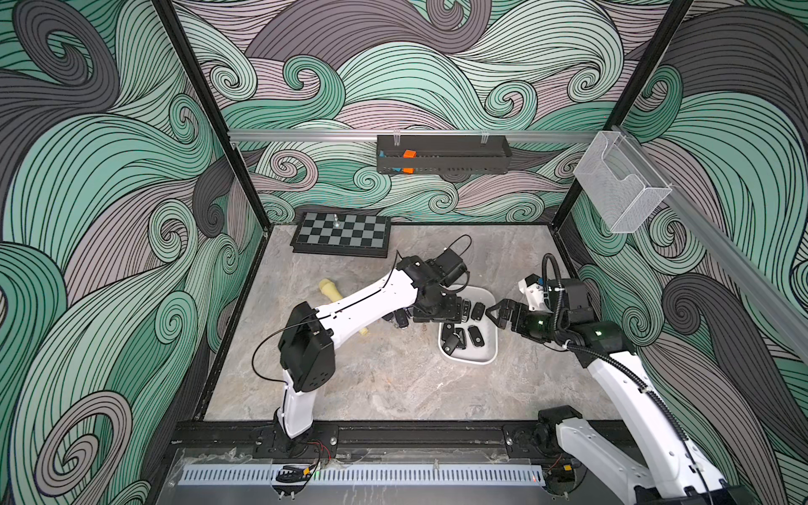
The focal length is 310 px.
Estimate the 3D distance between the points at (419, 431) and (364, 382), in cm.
19.0
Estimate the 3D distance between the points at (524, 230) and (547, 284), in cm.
66.6
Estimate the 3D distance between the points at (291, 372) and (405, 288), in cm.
23.3
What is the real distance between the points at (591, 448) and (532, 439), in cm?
22.0
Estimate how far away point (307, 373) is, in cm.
46.5
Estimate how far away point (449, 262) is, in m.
0.639
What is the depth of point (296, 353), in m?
0.499
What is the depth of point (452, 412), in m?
0.799
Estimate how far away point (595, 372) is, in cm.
49.9
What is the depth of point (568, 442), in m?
0.609
